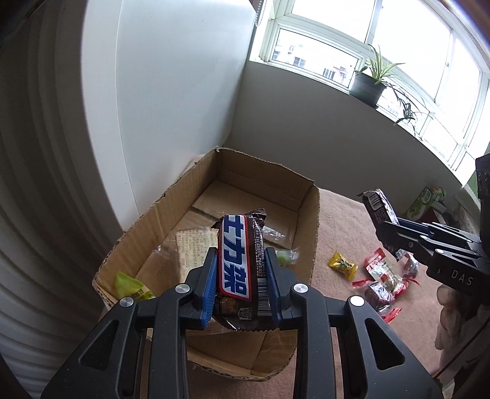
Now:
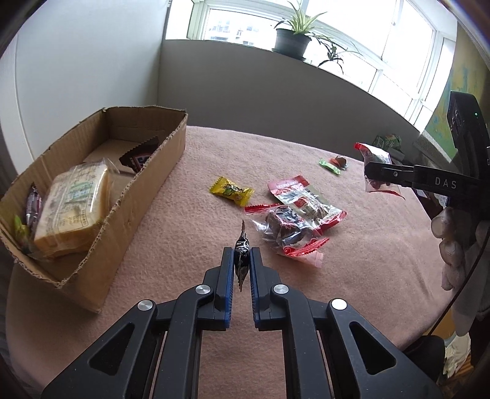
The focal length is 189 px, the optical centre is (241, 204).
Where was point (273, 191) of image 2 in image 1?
[368, 265]
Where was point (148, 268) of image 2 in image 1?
hidden
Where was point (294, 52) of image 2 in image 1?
[370, 99]
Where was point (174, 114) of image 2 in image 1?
[300, 181]
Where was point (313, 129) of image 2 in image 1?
[373, 176]
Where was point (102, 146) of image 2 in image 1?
[211, 189]
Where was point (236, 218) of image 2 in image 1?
[346, 290]
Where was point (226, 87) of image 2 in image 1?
[304, 124]
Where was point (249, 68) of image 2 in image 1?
[329, 109]
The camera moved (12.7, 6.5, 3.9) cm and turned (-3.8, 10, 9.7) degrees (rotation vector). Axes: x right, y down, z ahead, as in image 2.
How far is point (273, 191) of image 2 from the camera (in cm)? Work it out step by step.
In image 1: (368, 265)
Lens distortion: too large to triangulate
Depth by eye ≈ 23.9 cm
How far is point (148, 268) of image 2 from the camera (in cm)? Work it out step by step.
In image 1: hidden, so can't triangulate
Depth by eye ≈ 14.2 cm
